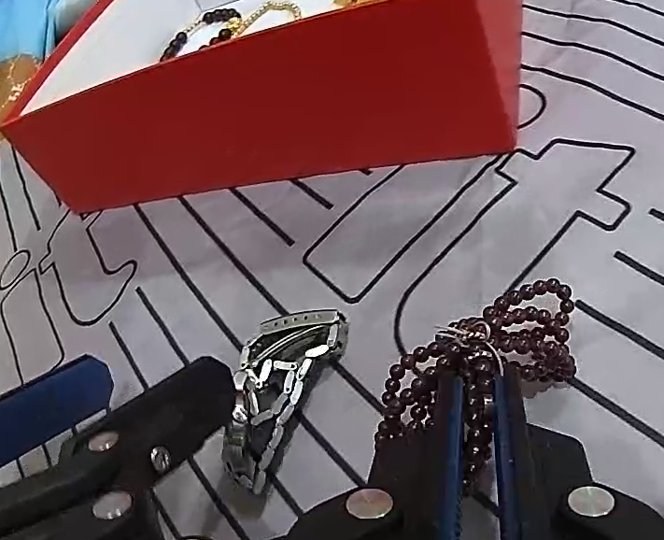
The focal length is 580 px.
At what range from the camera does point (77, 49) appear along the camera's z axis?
0.281 meters

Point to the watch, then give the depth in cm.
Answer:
(282,377), 16.9 cm

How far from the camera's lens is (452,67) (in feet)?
0.526

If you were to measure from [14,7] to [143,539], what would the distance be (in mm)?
587

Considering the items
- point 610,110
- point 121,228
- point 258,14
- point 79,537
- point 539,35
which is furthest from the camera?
point 258,14

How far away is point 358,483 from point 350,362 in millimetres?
36

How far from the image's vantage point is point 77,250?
10.48 inches

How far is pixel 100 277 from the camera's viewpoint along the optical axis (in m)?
0.244

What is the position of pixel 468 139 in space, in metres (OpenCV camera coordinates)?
(0.044, -0.043, 0.183)

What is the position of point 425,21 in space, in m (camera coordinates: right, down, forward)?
(0.023, -0.069, 0.148)

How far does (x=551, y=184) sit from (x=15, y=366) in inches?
9.55

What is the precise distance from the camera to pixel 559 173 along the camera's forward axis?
170 millimetres

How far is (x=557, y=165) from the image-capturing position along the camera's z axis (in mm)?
172

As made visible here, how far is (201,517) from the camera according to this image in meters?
0.161

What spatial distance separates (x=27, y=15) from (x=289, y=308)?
1.590ft

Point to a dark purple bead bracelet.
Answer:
(525, 331)

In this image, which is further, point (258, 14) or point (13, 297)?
point (258, 14)

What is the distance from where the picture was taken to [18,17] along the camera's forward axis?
477 millimetres

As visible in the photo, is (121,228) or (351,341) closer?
(351,341)
